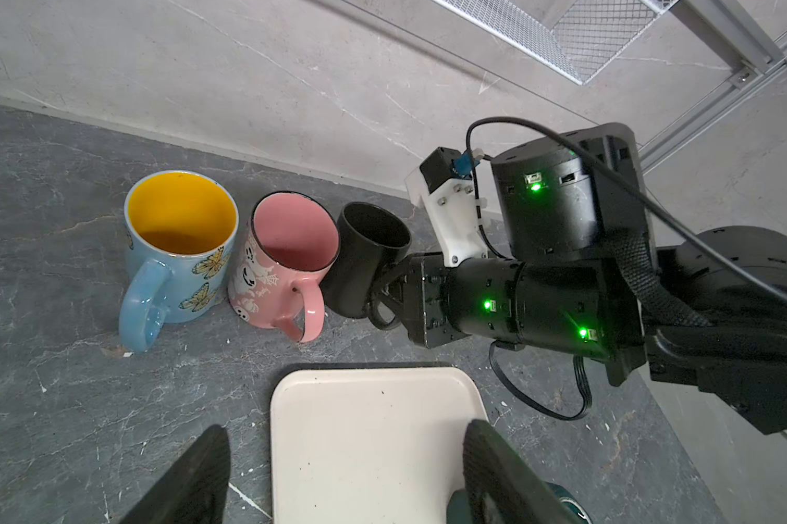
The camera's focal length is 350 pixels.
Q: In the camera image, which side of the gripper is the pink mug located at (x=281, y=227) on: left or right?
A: Left.
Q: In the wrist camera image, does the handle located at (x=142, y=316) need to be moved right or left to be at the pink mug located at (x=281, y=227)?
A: Right.
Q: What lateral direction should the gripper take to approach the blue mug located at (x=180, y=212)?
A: Left.
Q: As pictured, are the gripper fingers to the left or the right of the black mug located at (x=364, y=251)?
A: Left.
